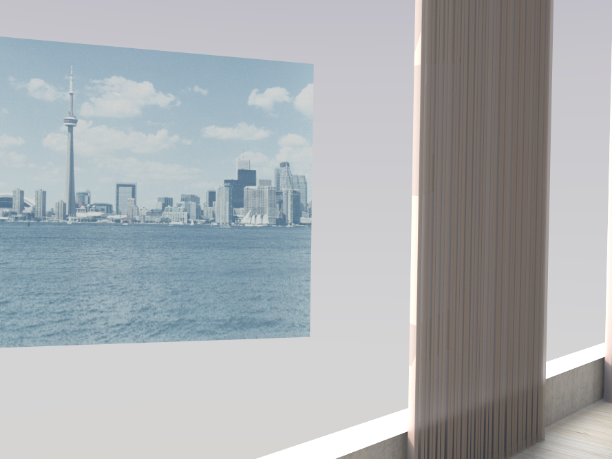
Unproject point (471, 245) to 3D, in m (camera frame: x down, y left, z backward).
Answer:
(0.07, -0.69, -2.53)

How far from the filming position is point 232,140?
31.9 meters

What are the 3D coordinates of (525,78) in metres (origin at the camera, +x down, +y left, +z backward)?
(-0.71, -1.03, -2.84)

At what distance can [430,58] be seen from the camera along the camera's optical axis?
230 cm

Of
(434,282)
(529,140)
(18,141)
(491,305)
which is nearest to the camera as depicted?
(434,282)

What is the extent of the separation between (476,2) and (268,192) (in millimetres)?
29963

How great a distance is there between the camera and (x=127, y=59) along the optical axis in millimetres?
30589

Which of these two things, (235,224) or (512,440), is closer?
(512,440)

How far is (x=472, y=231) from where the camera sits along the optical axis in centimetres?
253

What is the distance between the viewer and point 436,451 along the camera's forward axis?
238 centimetres

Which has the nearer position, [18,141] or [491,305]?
[491,305]

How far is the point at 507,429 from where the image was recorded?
2763 millimetres

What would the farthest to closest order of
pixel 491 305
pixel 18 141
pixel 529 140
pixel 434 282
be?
pixel 18 141, pixel 529 140, pixel 491 305, pixel 434 282

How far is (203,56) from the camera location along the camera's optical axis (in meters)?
31.5

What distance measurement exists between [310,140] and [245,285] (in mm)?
8466

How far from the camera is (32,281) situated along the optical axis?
1166 inches

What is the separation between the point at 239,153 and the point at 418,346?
30278mm

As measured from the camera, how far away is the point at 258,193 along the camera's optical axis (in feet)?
106

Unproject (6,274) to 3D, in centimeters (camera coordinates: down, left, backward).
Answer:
(213, 1421, -2936)

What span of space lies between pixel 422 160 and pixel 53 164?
1199 inches

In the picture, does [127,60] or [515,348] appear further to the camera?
[127,60]

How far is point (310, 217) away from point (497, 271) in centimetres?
3024

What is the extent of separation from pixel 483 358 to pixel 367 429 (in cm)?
62
